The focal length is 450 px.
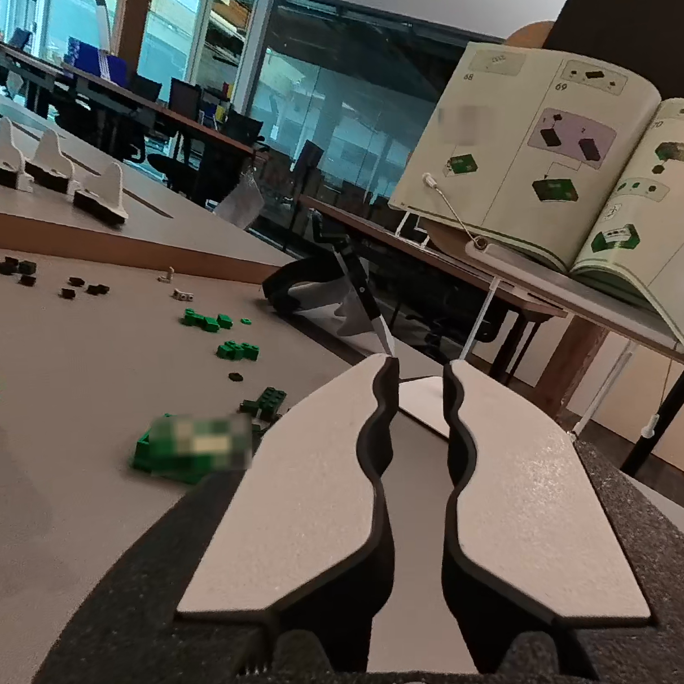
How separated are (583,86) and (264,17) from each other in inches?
242.48

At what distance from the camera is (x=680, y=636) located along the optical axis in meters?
0.05

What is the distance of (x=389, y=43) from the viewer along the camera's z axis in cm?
471.1

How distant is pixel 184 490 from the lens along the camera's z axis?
234 millimetres

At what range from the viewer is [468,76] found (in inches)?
18.03

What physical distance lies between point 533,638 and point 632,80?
473mm

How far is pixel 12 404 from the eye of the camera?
0.852 feet

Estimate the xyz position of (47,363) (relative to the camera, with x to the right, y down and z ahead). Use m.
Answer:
(-0.170, 0.017, 0.307)

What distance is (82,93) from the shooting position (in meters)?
3.56

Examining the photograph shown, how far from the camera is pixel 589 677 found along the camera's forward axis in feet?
0.16

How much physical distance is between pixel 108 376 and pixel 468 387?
271 millimetres

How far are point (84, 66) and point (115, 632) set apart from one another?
4356 mm

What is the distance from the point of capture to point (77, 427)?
257 millimetres

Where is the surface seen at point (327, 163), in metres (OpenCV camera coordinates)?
(-0.079, -1.846, 5.240)

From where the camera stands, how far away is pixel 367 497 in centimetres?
7.8

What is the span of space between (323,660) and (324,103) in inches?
226.62

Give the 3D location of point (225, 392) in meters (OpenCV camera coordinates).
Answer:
(-0.080, 0.040, 0.344)
